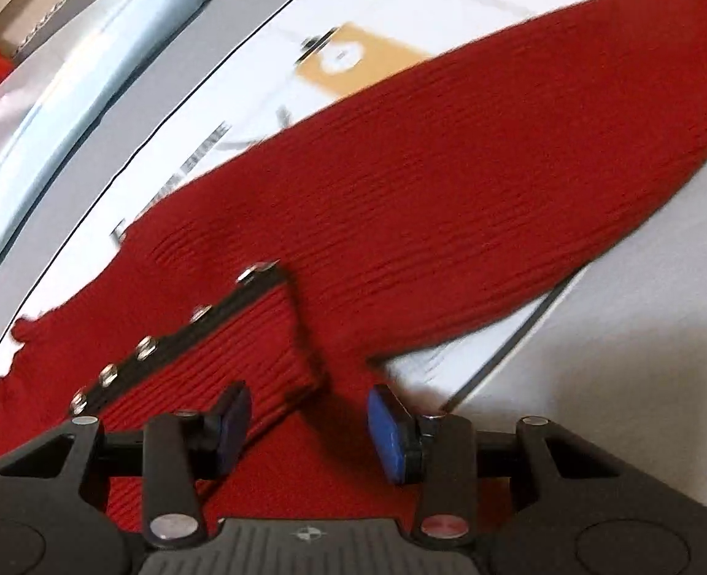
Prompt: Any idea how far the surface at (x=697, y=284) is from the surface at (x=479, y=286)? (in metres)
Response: ~0.106 m

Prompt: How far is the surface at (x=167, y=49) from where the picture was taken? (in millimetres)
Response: Maybe 411 mm.

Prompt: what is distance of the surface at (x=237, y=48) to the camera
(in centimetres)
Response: Maybe 36.0 cm.

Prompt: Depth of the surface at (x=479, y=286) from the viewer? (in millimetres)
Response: The surface at (x=479, y=286) sits about 187 mm away.

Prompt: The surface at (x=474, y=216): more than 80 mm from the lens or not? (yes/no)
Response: Yes

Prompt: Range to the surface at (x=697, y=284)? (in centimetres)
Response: Its depth is about 16.6 cm.

